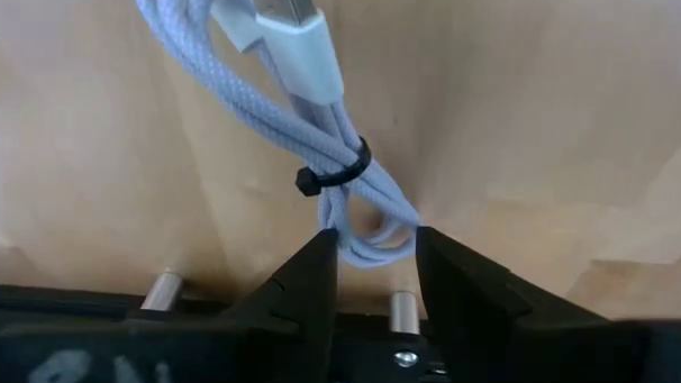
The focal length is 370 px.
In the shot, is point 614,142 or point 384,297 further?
point 384,297

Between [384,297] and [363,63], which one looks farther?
[384,297]

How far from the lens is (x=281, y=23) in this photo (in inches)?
2.64

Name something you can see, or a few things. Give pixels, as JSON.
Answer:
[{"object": "light grey USB-C cable", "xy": [320, 154]}]

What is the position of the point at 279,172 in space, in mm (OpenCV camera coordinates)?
(-20, -6, 120)

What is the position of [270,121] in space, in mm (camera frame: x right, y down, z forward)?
(-15, -15, 79)

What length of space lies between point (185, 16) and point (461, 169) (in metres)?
0.085

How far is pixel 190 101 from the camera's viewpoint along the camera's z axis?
0.345ft

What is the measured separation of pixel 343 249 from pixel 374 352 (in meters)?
0.049

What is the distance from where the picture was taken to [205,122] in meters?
0.109

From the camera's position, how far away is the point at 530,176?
0.371ft

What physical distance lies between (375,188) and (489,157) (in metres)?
0.037

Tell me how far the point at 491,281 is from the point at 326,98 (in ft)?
0.167

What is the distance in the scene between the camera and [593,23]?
0.267 ft

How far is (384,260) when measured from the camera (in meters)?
0.125

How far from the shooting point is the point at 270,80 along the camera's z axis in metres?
0.097

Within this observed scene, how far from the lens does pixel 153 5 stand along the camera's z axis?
0.227 ft

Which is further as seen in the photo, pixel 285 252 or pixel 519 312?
pixel 285 252
